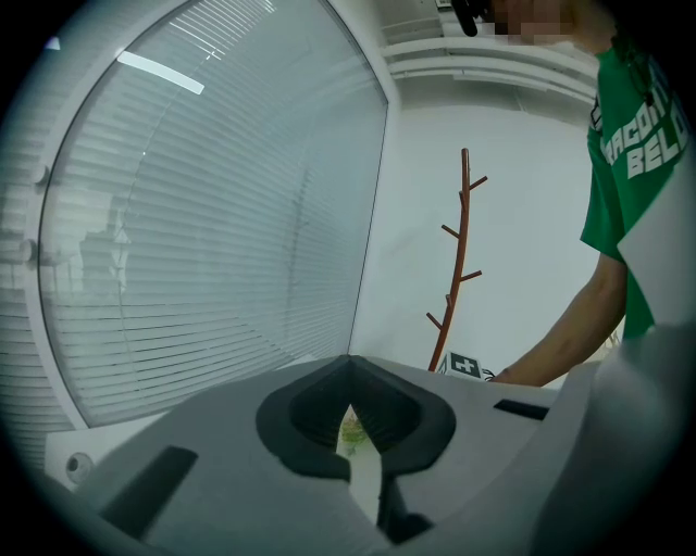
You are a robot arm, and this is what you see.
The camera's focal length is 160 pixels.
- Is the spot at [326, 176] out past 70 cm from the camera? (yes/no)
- no
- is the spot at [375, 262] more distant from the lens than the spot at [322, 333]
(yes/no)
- yes
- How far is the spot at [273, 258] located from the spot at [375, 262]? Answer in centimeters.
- 61.9 cm
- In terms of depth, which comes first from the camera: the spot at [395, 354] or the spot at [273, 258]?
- the spot at [273, 258]
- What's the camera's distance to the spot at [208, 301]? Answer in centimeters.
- 29.2 cm
